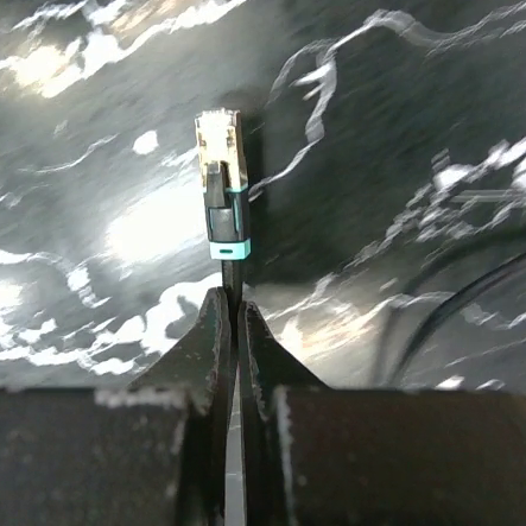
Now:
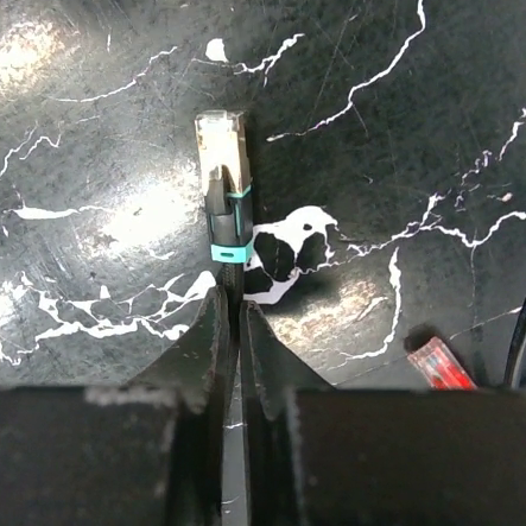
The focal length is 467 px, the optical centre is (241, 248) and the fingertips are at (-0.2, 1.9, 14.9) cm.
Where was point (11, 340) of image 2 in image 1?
out of view
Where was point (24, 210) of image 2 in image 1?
out of view
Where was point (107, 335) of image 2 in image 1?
[51, 362]
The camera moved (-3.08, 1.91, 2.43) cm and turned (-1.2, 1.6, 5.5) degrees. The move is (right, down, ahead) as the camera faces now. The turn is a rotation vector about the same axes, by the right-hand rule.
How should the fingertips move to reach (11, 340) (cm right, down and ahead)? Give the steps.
In image 1: out of view, so can't triangulate
Depth ≈ 16.3 cm
Right of the camera = (x - centre x) · depth / focal length = (11 - 241) · 16.3 / 467 = -8.0 cm
Down from the camera = (y - centre y) · depth / focal length = (340 - 248) · 16.3 / 467 = 3.2 cm
From the fingertips = (right, down, depth) - fingertips = (-8.0, 3.2, 16.3) - (-0.2, 1.9, 14.9) = (-7.8, 1.3, 1.4) cm
Would closing now pinch that exact spot? no
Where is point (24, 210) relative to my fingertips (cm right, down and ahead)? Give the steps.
In image 1: out of view, so can't triangulate
Depth ≈ 14.5 cm
Right of the camera = (x - centre x) · depth / focal length = (24 - 241) · 14.5 / 467 = -6.7 cm
Down from the camera = (y - centre y) · depth / focal length = (210 - 248) · 14.5 / 467 = -1.2 cm
From the fingertips = (right, down, depth) - fingertips = (-6.7, -1.2, 14.5) - (-0.2, 1.9, 14.9) = (-6.5, -3.1, -0.4) cm
Would closing now pinch that exact spot? no
